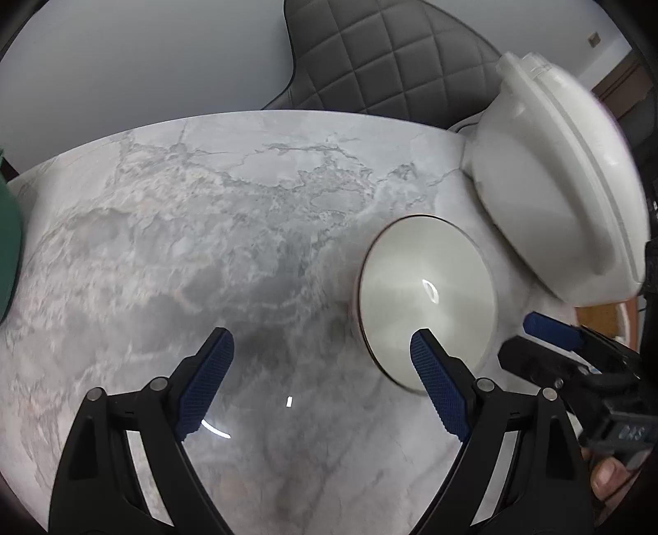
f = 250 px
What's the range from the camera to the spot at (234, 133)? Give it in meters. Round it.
0.19 meters.
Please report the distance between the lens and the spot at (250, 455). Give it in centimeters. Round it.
12 centimeters.
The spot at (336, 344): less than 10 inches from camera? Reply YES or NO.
YES.
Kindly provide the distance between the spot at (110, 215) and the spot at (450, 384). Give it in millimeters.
232 millimeters.
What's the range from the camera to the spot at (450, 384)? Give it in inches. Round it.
3 inches.
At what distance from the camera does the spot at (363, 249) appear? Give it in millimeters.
184 millimeters.
